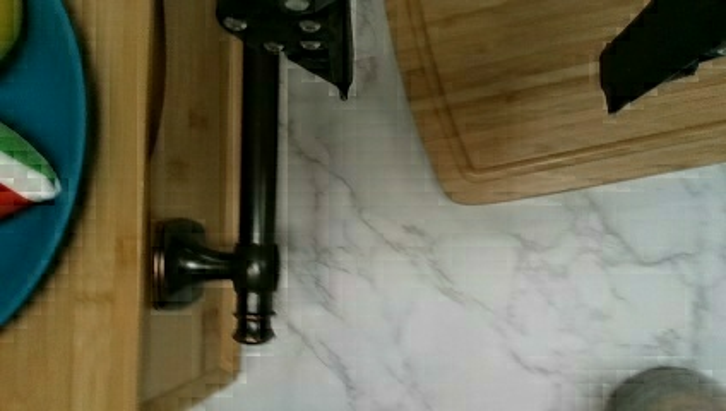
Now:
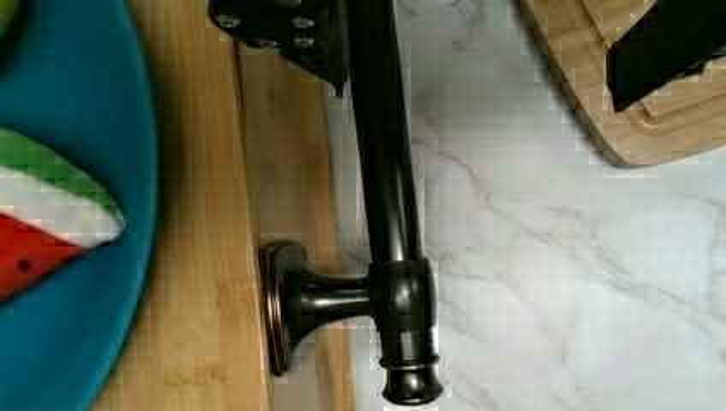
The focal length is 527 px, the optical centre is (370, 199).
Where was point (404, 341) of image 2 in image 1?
[250, 299]
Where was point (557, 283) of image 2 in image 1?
[400, 282]
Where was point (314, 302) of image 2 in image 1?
[188, 263]
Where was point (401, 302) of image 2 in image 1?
[252, 273]
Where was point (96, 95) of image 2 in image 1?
[56, 105]
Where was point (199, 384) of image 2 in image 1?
[97, 302]
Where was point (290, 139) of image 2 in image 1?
[206, 147]
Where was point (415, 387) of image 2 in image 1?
[254, 332]
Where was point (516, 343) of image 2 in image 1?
[364, 323]
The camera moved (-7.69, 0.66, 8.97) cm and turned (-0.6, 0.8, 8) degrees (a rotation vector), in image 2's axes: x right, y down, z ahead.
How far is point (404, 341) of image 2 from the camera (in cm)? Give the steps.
Same point in image 1: (250, 299)
Lens distortion: small
Without the rotation = (250, 299) rotated by (0.6, -0.8, -8) degrees = (257, 310)
Shift in x = 257 - 404 = -147 px
Pixels from centre = 257 - 370 = -113 px
Depth = (focal length × move right - pixels from centre × move ahead) / shift = (527 × (-7.69) - (-113) × 8.97) / (-147) = (-4052.63 - (-1013.61)) / (-147) = -3039.02 / (-147) = 20.7 cm
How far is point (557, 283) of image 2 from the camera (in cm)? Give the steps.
Same point in image 1: (400, 282)
Lens distortion: small
Without the rotation = (400, 282) rotated by (0.6, -0.8, -8) degrees = (403, 272)
Shift in x = 403 - 557 = -154 px
Pixels from centre = 403 - 370 = 33 px
Depth = (focal length × move right - pixels from centre × move ahead) / shift = (527 × (-7.69) - 33 × 8.97) / (-154) = (-4052.63 - 296.01) / (-154) = -4348.64 / (-154) = 28.2 cm
